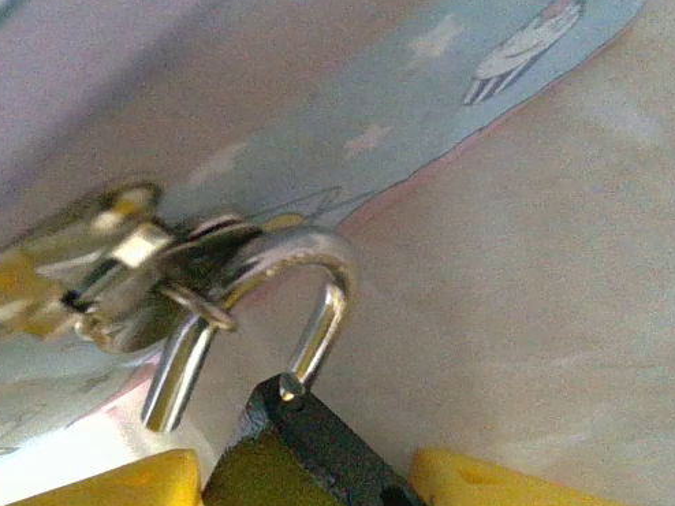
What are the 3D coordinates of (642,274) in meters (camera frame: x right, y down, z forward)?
(0.050, 0.004, 0.090)

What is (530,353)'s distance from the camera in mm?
92

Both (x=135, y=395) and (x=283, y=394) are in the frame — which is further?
(x=135, y=395)

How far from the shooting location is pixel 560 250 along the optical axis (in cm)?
9.3

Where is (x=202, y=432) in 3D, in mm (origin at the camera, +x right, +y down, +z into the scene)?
(-26, 34, 100)

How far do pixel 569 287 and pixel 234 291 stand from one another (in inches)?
2.24

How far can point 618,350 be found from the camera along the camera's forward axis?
9.0 centimetres

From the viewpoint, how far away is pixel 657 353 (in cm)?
8.9

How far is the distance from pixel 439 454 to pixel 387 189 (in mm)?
44

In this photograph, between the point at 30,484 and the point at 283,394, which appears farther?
the point at 30,484

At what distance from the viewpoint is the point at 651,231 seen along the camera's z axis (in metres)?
0.09

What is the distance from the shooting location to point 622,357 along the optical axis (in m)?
0.09

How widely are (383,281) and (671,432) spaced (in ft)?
0.17

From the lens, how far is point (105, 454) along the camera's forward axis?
0.10 meters

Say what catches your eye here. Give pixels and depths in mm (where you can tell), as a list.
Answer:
- padlock (323,465): 73 mm
- hasp (78,283)

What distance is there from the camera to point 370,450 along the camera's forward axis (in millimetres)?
80
